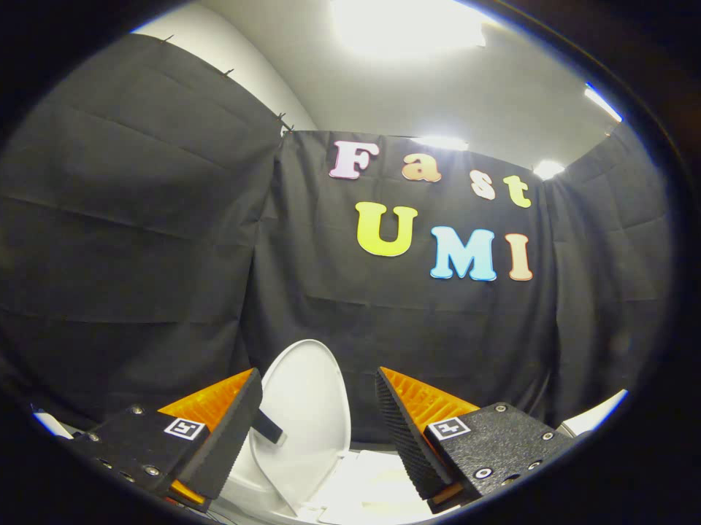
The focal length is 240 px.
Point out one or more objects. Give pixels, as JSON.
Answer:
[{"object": "white toilet lid", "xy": [307, 407]}]

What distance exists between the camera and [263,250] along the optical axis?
1.101 metres

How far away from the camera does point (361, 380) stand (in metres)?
0.997

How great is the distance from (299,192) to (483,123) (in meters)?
2.639

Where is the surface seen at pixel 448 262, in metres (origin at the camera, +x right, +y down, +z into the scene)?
(0.501, -0.002, 1.149)

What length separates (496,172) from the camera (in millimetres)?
1304

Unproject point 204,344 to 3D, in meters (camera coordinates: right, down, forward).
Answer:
(-0.572, 0.373, 0.770)

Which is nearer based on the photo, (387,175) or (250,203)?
(250,203)

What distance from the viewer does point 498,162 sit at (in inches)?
52.57

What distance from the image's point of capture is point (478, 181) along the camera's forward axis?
128.8cm

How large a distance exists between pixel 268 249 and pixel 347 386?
84.9cm

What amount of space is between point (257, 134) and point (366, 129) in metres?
2.348

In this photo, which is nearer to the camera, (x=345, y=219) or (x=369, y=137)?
(x=345, y=219)

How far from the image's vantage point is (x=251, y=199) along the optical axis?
108.5cm

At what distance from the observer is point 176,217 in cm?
69.1

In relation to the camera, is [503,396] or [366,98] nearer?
[503,396]

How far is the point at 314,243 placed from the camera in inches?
45.86

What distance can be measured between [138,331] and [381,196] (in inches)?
52.23
